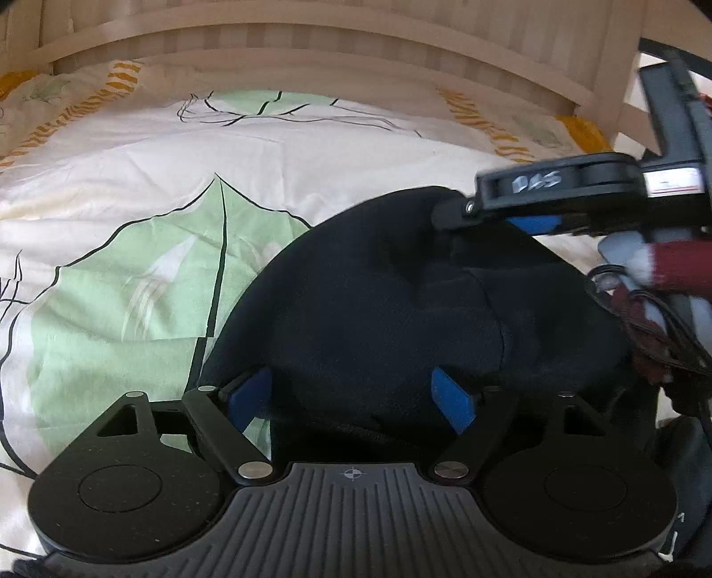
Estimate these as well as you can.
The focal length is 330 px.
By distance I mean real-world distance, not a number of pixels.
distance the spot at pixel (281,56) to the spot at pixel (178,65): 0.273 metres.
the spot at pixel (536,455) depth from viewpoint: 0.060 metres.
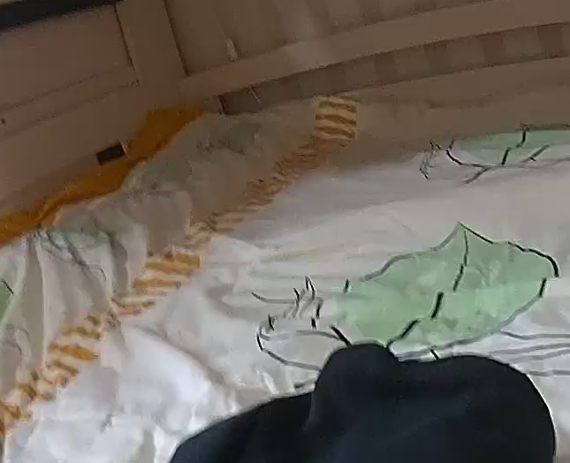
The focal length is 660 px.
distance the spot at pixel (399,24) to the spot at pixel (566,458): 1.201 metres.
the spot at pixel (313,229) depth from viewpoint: 0.897 metres.
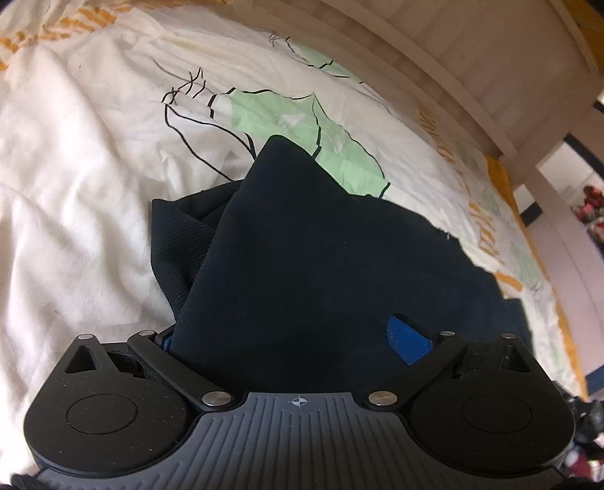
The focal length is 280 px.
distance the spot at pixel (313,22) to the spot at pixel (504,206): 0.936 metres.
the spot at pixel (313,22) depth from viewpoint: 0.751 metres.
